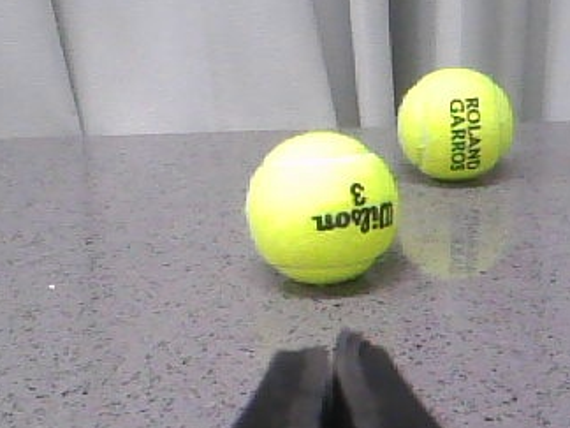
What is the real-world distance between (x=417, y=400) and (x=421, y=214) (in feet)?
1.219

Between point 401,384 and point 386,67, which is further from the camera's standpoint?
point 386,67

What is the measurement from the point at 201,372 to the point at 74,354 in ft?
0.178

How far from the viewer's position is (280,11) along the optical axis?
0.604 metres

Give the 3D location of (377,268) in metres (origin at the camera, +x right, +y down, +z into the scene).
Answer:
(0.042, 0.025, 0.395)

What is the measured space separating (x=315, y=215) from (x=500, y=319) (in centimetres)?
8.4

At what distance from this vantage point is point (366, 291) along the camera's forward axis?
1.226 feet

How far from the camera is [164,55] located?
629 mm

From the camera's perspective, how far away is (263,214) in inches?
14.14

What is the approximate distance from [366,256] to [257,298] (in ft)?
0.166

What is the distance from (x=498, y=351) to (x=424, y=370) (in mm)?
31

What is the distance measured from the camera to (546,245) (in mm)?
409

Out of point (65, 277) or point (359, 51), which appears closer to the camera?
point (65, 277)

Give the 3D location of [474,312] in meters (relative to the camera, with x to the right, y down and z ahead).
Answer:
(0.076, 0.040, 0.348)

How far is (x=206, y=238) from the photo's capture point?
0.445 metres

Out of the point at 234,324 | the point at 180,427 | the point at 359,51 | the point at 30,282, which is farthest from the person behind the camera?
the point at 359,51

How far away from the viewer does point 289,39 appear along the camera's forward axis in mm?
611

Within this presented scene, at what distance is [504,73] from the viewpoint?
2.052ft

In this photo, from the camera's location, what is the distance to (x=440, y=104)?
0.473m

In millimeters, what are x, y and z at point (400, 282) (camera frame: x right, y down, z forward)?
(51, 30, 379)

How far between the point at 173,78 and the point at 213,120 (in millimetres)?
42

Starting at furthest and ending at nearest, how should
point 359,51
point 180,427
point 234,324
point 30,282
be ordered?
point 359,51 → point 30,282 → point 234,324 → point 180,427

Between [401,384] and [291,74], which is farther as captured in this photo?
[291,74]
